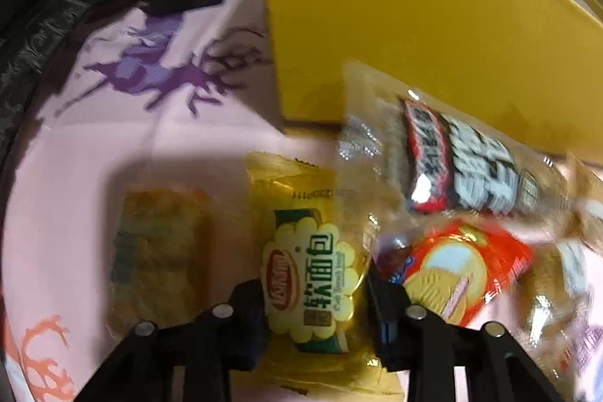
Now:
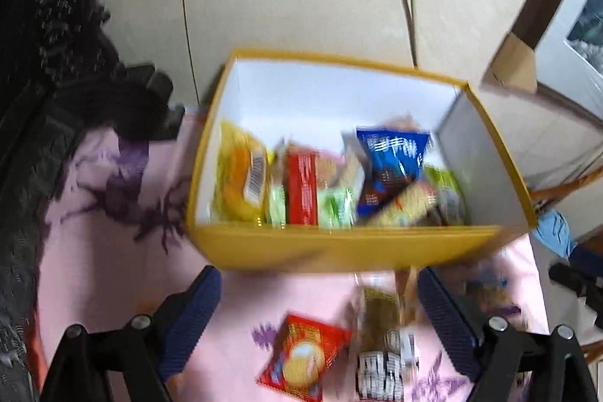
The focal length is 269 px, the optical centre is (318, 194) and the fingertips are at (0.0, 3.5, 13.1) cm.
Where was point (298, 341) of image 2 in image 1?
[440, 240]
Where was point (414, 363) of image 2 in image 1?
[585, 295]
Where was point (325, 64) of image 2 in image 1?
out of view
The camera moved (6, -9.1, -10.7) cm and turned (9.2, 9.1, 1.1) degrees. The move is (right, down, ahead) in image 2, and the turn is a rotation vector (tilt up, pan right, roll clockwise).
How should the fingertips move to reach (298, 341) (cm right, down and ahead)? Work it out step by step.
In image 1: (440, 240)
Lens distortion: too large to triangulate
Depth ≈ 21.8 cm
Right of the camera ≈ -1.8 cm
Down from the camera ≈ 13.4 cm
From the fingertips = (right, down, depth) - fingertips = (-1.8, 13.4, 21.8) - (0.0, 3.5, 13.1) = (-1.8, 9.9, 8.7) cm
If I closed now, would that point be between the fingertips? no
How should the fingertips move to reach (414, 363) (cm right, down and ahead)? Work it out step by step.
In image 1: (585, 295)
Lens distortion: too large to triangulate
Depth ≈ 22.8 cm
Right of the camera ≈ 10.1 cm
Down from the camera ≈ 17.8 cm
From the fingertips = (right, down, depth) - fingertips = (10.1, 17.8, 22.8) - (0.0, 3.5, 13.1) = (10.1, 14.3, 9.7) cm
If I closed now, would that point be between the fingertips? no
